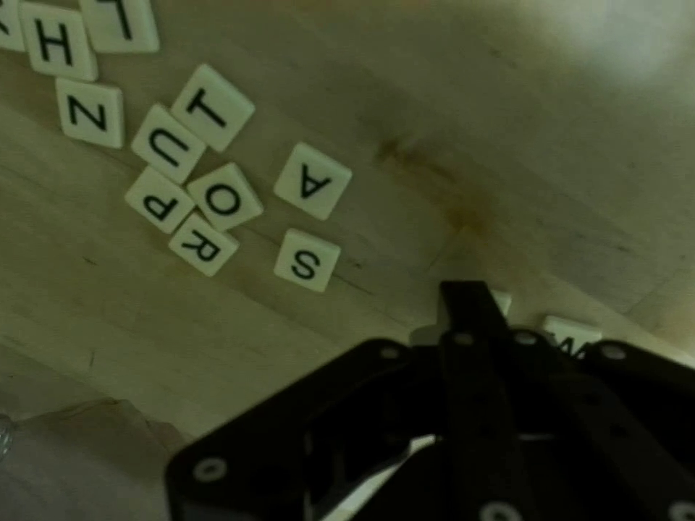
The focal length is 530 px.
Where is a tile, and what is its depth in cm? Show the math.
Position in the image: (313, 179)
Edge pixels: (284, 165), (339, 197)
Size in pixels = sqrt((339 - 284)^2 + (197 - 165)^2) = 64 px
Actual size: about 1.9 cm
Distance = focal length * actual size / size in pixels = 530 * 1.9 / 64 = 15.7 cm
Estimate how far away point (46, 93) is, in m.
0.163
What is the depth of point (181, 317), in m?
0.206
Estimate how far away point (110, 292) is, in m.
0.206
